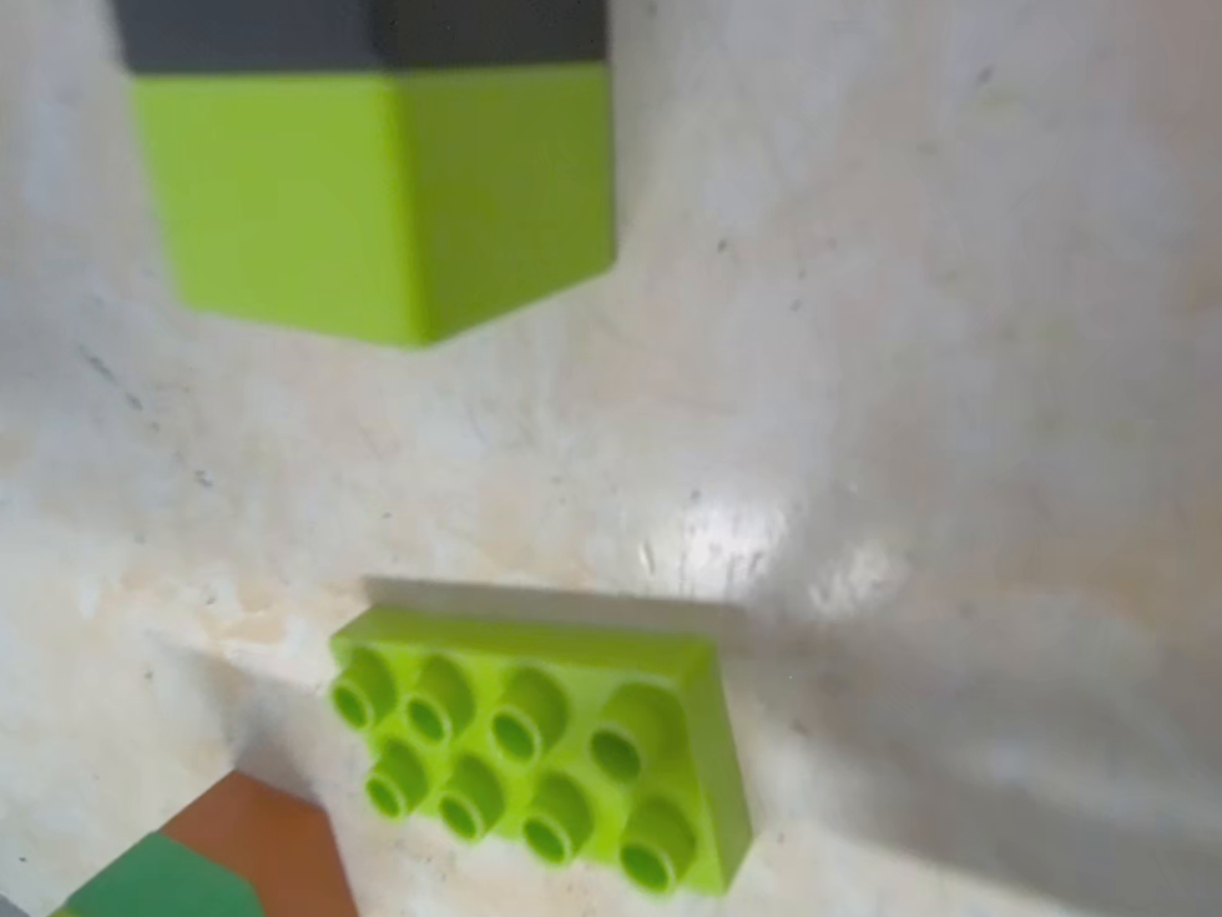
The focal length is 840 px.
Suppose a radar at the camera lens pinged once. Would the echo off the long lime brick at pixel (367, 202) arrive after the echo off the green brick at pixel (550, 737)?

no

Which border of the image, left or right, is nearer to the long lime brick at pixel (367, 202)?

left

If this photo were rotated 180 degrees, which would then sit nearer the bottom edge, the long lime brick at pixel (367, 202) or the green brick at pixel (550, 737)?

the long lime brick

